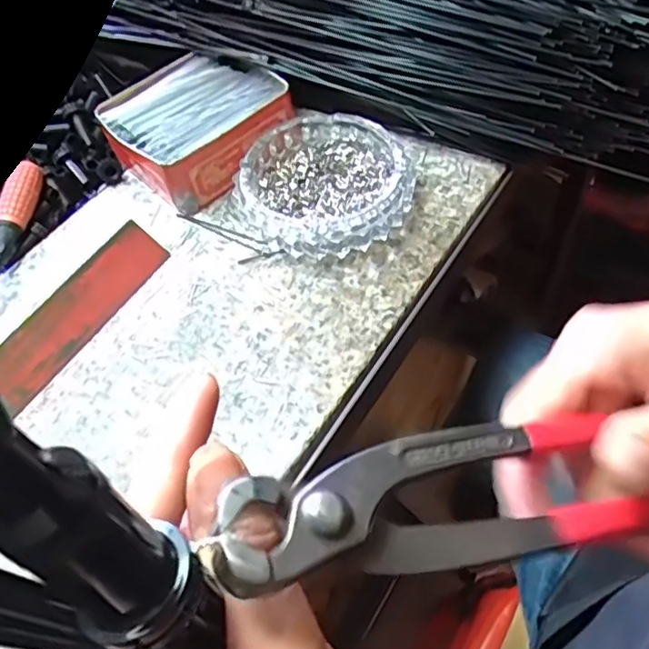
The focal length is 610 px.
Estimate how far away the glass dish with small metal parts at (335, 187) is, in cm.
43.1
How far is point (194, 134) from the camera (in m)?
0.442
